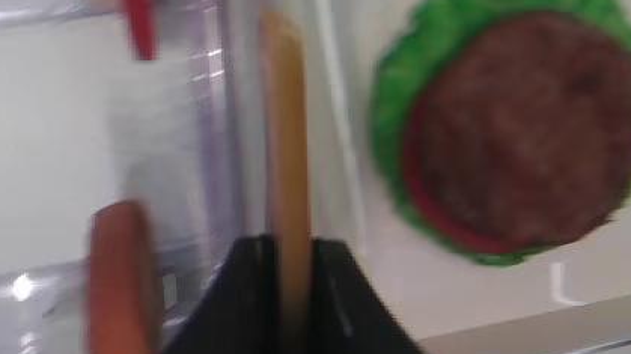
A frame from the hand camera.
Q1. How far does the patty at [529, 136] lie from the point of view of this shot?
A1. 27.5 cm.

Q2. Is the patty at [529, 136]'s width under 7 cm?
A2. Nope

